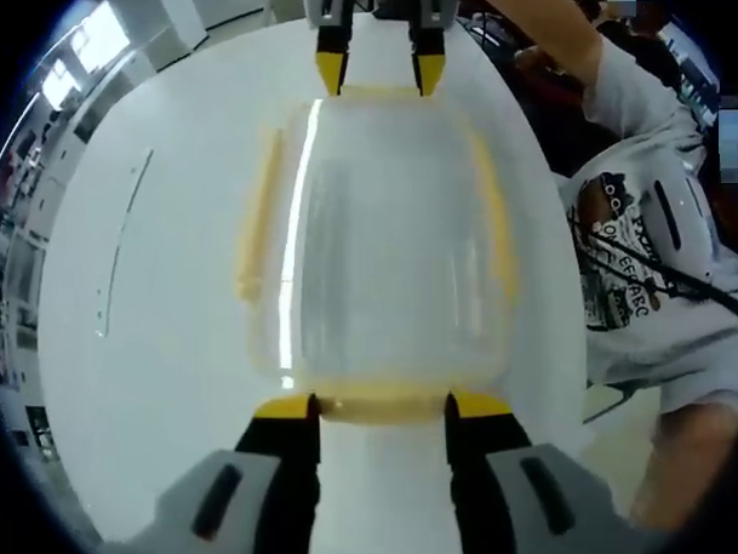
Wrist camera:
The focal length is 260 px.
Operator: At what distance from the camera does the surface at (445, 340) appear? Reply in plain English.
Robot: That's 7.3 inches.
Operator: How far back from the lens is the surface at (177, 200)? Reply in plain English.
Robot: About 9.1 inches.
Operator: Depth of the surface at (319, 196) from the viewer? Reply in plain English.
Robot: I'd say 8.6 inches.
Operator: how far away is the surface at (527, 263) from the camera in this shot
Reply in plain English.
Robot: Depth: 7.8 inches.
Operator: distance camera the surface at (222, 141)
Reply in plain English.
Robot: 9.8 inches or so.
